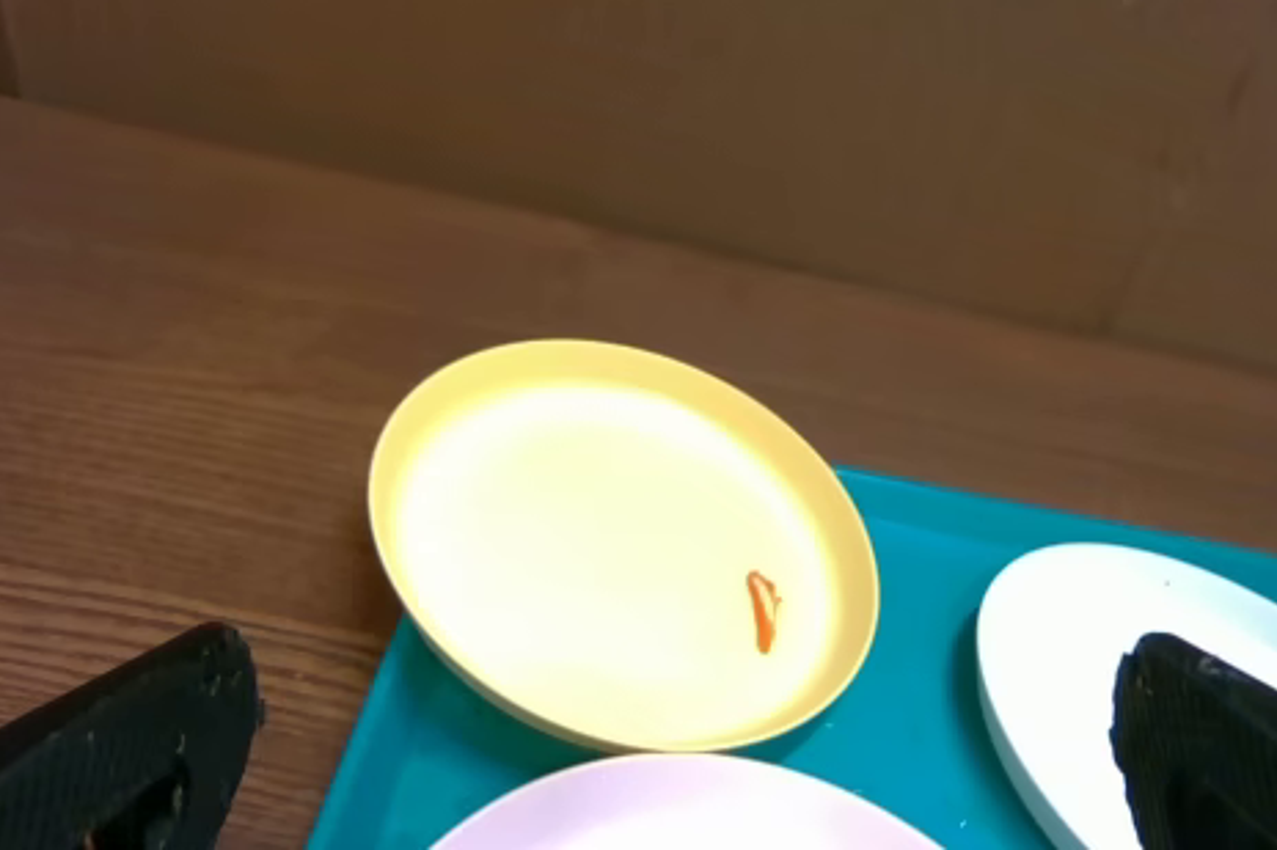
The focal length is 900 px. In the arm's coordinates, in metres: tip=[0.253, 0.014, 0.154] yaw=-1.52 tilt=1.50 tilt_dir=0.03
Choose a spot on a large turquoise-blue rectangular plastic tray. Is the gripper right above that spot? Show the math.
Large turquoise-blue rectangular plastic tray: pixel (441, 752)
Spot straight below the gripper: below the image
Gap right in the image: about -0.033 m
Gap up in the image: about 0.101 m
Image right, in the arm's axes = (cos(yaw), sin(yaw)) = (cos(-1.52), sin(-1.52)) = (0.051, -0.999)
Image up, in the arm's axes = (-sin(yaw), cos(yaw)) = (0.999, 0.051)
Move = gap right * image right + gap up * image up = -0.033 * (0.051, -0.999) + 0.101 * (0.999, 0.051) = (0.099, 0.038) m
Goal = tip + move = (0.253, 0.014) + (0.099, 0.038) = (0.352, 0.052) m
Distance to move = sqrt(0.099^2 + 0.038^2) = 0.106 m
Lined up (within 0.02 m)? 0.106 >= 0.02, so no
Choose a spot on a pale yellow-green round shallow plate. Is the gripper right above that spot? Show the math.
Pale yellow-green round shallow plate: pixel (601, 493)
Spot straight below the gripper: below the image
Gap right in the image: about 0.002 m
Gap up in the image: about 0.210 m
Image right, in the arm's axes = (cos(yaw), sin(yaw)) = (cos(-1.52), sin(-1.52)) = (0.051, -0.999)
Image up, in the arm's axes = (-sin(yaw), cos(yaw)) = (0.999, 0.051)
Move = gap right * image right + gap up * image up = 0.002 * (0.051, -0.999) + 0.210 * (0.999, 0.051) = (0.210, 0.009) m
Goal = tip + move = (0.253, 0.014) + (0.210, 0.009) = (0.463, 0.023) m
Distance to move = sqrt(0.210^2 + 0.009^2) = 0.210 m
Lined up (within 0.02 m)? 0.210 >= 0.02, so no
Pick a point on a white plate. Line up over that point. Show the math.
White plate: pixel (1082, 598)
Spot straight below the gripper: below the image
Gap right in the image: about 0.201 m
Gap up in the image: about 0.199 m
Image right, in the arm's axes = (cos(yaw), sin(yaw)) = (cos(-1.52), sin(-1.52)) = (0.051, -0.999)
Image up, in the arm's axes = (-sin(yaw), cos(yaw)) = (0.999, 0.051)
Move = gap right * image right + gap up * image up = 0.201 * (0.051, -0.999) + 0.199 * (0.999, 0.051) = (0.209, -0.191) m
Goal = tip + move = (0.253, 0.014) + (0.209, -0.191) = (0.462, -0.177) m
Distance to move = sqrt(0.209^2 + (-0.191)^2) = 0.283 m
Already lined up (within 0.02 m)? 0.283 >= 0.02, so no
